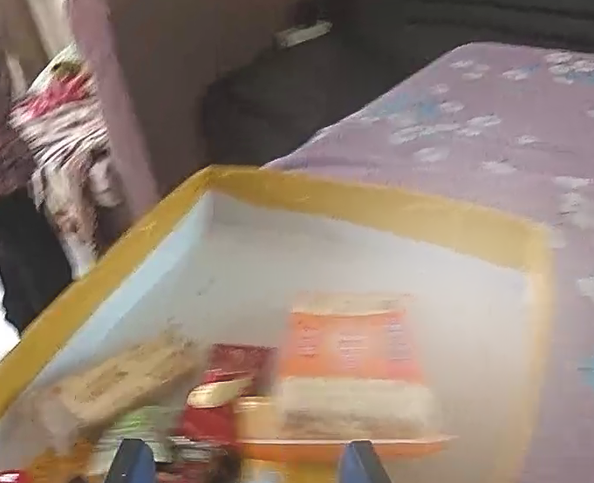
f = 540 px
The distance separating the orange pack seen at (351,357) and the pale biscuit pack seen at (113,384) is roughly 0.116m.
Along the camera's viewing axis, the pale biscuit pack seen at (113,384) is 0.241m out.
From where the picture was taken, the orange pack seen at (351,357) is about 0.215m away.
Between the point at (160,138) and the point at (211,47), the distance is 0.288m.
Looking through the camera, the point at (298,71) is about 1.429m away.
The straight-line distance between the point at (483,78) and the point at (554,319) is 0.369m.
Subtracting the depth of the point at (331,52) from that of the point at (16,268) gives -0.400m.
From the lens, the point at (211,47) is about 1.378m away.
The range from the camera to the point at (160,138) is 1.354m.
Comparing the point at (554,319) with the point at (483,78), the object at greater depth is the point at (483,78).
